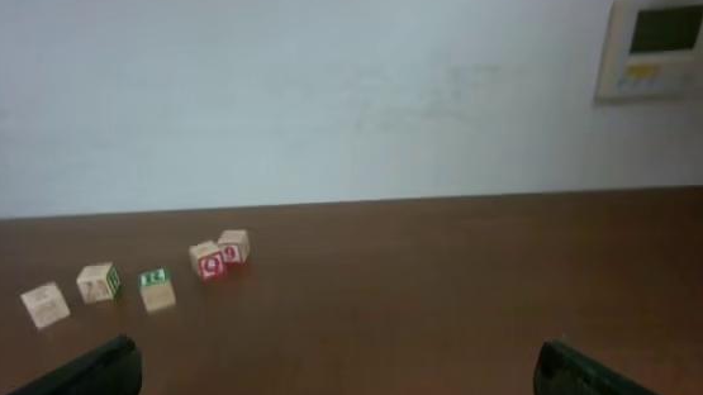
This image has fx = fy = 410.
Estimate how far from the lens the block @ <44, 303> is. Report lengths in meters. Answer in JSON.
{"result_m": 0.412}
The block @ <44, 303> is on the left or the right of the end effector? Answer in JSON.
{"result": "left"}
